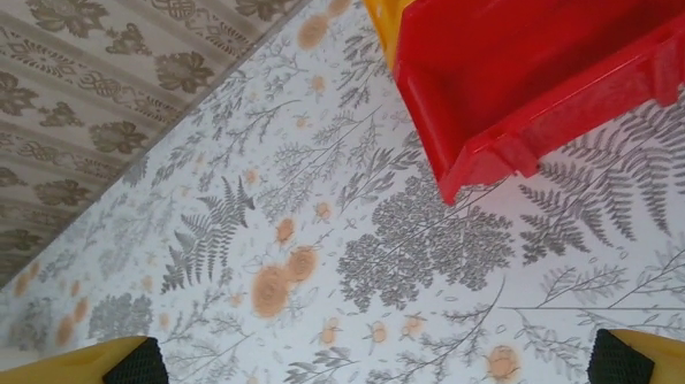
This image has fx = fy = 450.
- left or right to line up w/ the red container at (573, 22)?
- That's right.
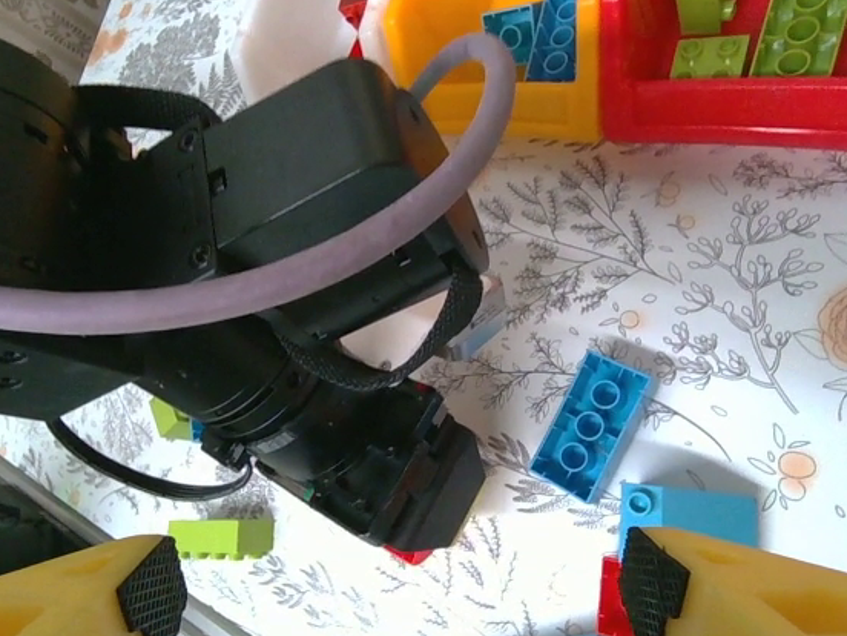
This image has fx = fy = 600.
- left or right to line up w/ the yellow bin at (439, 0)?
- That's right.
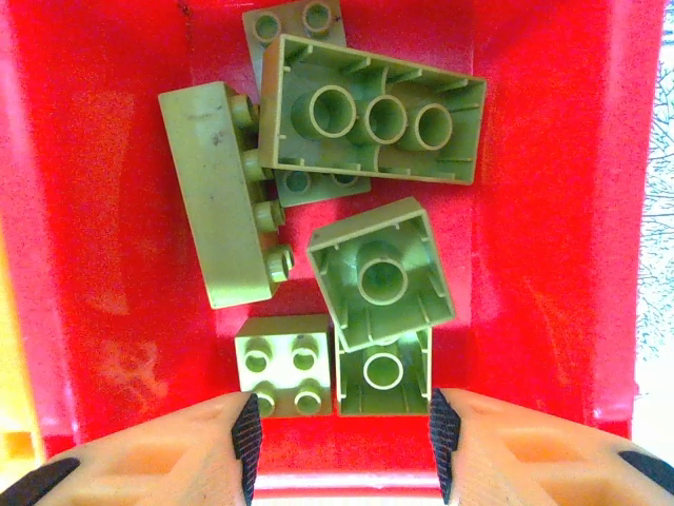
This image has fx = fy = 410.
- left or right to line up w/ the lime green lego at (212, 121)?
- That's left.
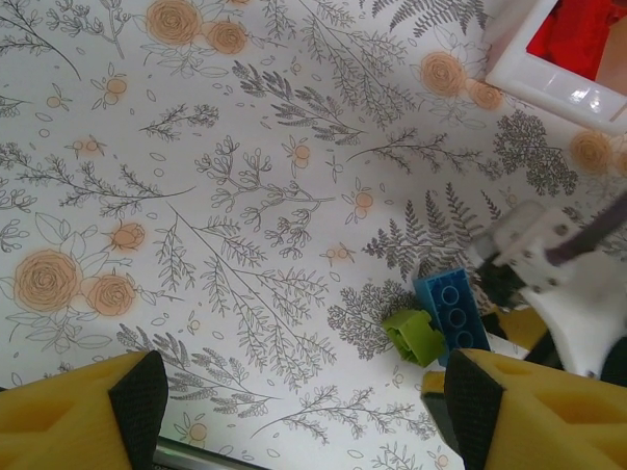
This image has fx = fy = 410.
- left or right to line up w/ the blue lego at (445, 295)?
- That's right.
